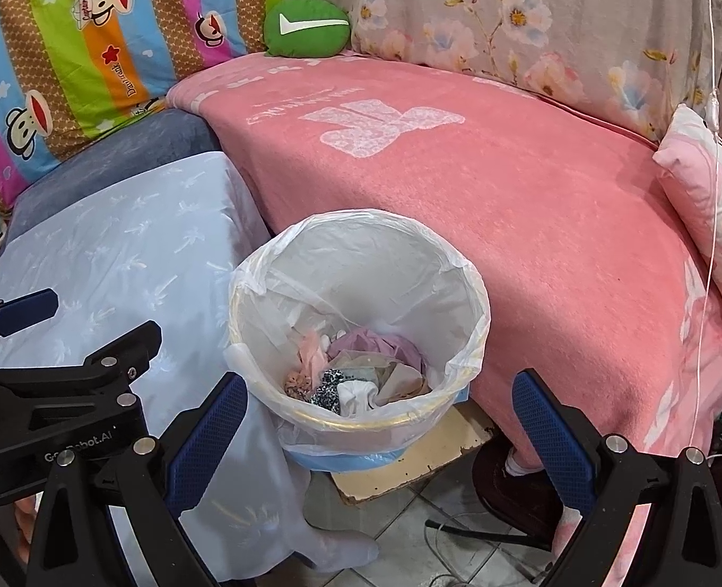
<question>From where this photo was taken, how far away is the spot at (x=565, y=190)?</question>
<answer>38 cm from the camera.</answer>
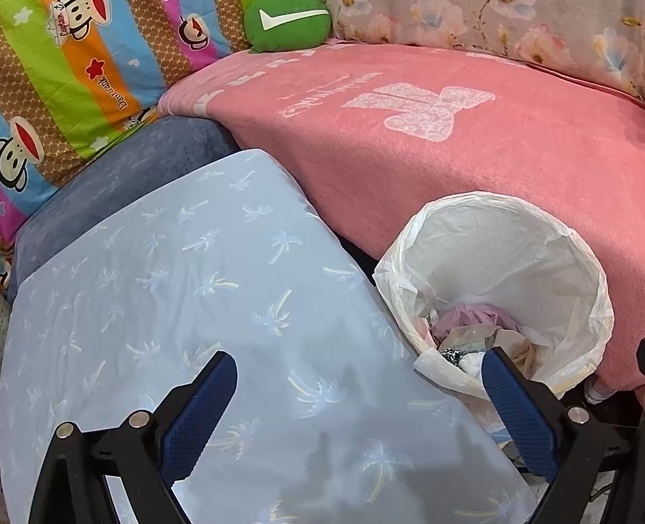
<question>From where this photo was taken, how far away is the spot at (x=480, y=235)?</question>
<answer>37 cm from the camera.</answer>
